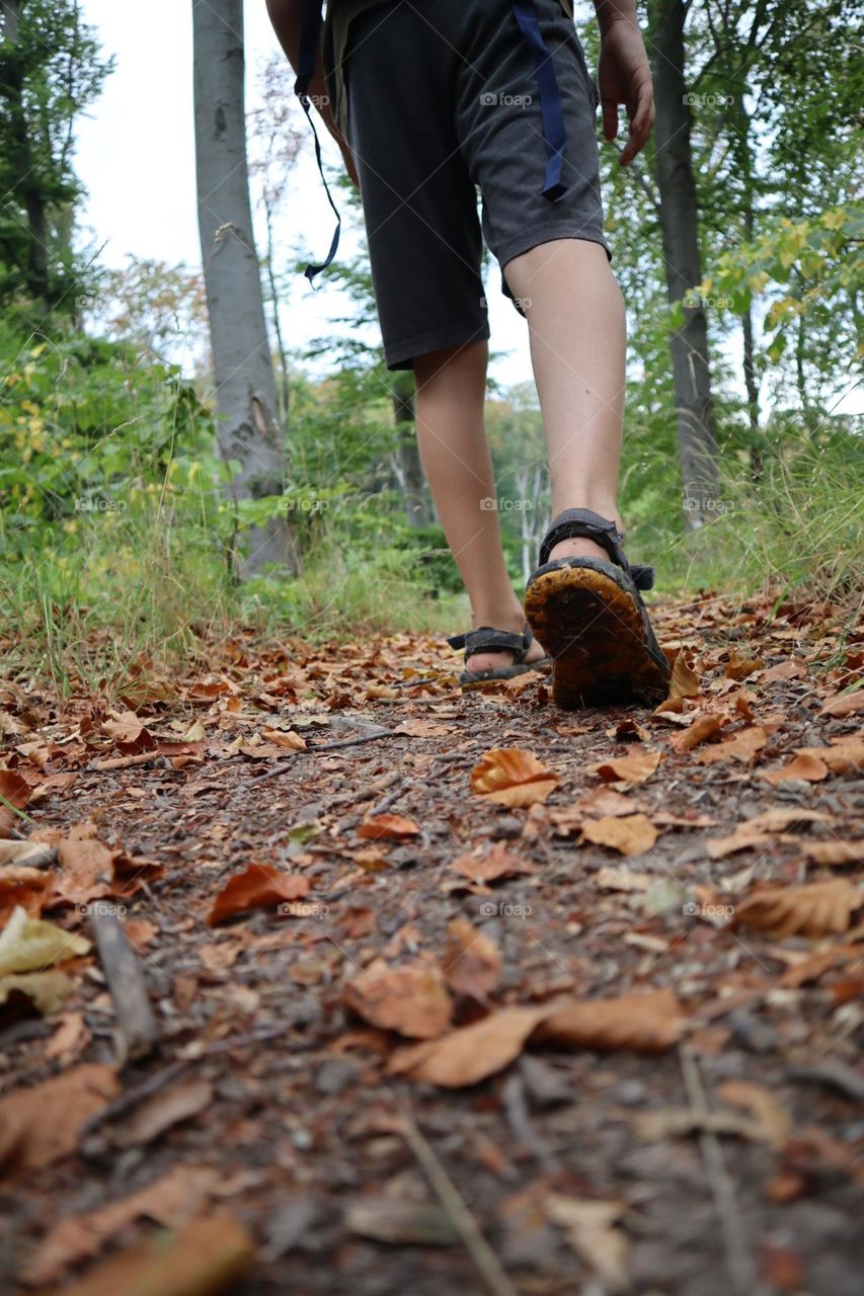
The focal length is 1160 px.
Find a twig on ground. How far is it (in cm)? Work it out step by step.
Location: (125, 989)
Endpoints: (97, 908), (143, 1056)
Apparent span = √((143 − 97)² + (1056 − 908)²) = 155 px
True span ≈ 7.0 cm
Distance from the camera = focal length × true span ÷ apparent span = 1160 × 7.0 ÷ 155 = 52.4 cm
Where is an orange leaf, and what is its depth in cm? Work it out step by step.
Location: (469, 1050)
Endpoints: (391, 1074), (548, 1011)
Apparent span = √((548 − 391)² + (1074 − 1011)²) = 169 px
True span ≈ 6.7 cm
Distance from the camera = focal length × true span ÷ apparent span = 1160 × 6.7 ÷ 169 = 46.0 cm
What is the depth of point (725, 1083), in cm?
42.8
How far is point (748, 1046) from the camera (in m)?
0.444
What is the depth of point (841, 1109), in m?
0.411
